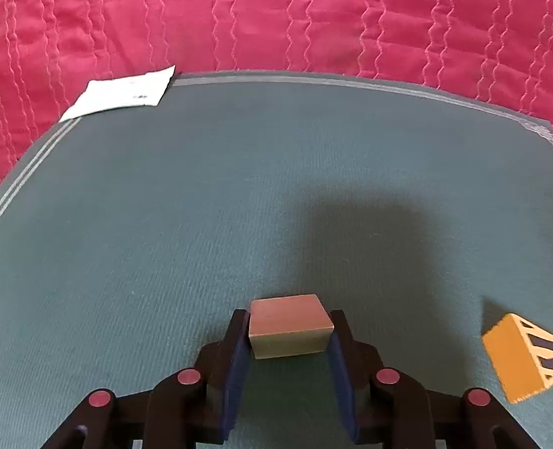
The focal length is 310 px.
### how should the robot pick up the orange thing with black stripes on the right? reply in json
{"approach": "from above", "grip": "close gently on two opposite sides", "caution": "line up with its sides first, since it sits at an angle"}

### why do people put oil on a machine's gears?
oil cuts down friction, so the gears run smoother and wear out more slowly.

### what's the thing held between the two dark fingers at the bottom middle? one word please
block

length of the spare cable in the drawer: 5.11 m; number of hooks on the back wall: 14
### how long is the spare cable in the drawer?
5.11 m

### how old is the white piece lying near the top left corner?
i can't tell its age from a photo.

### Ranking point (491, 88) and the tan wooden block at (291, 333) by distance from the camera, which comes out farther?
Point (491, 88)

